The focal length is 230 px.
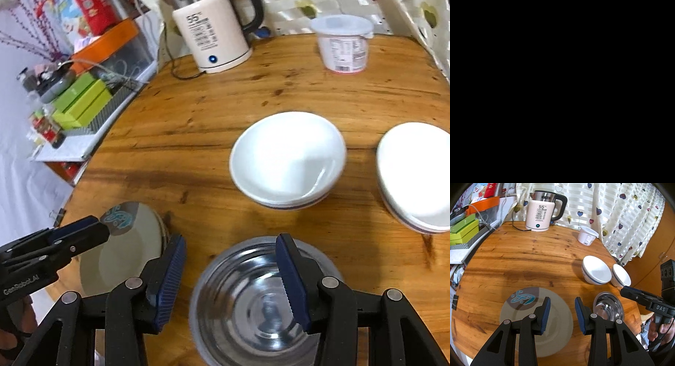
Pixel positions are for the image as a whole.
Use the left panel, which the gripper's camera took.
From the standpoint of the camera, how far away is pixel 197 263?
243 mm

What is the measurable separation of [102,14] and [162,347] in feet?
2.955

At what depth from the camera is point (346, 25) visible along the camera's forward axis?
10.72 inches

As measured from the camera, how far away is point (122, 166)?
41.2 centimetres

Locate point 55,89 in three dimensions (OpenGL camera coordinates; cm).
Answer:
(-53.5, 29.1, -51.9)

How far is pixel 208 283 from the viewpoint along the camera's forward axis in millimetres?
187

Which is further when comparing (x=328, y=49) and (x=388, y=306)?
(x=328, y=49)

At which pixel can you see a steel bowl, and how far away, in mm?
(247, 317), 185 mm

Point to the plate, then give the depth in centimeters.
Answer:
[130,250], 26.7 centimeters

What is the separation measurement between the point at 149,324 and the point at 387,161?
208 millimetres

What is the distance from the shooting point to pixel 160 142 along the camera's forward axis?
0.404m

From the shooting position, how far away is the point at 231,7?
387mm

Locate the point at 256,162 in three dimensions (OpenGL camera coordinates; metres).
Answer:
(0.033, 0.022, -0.236)

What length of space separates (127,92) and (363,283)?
75.7 centimetres

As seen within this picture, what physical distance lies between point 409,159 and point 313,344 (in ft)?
0.638

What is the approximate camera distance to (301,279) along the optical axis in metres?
0.079

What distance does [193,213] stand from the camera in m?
0.284

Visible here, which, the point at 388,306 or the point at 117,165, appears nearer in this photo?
the point at 388,306

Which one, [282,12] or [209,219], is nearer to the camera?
[209,219]
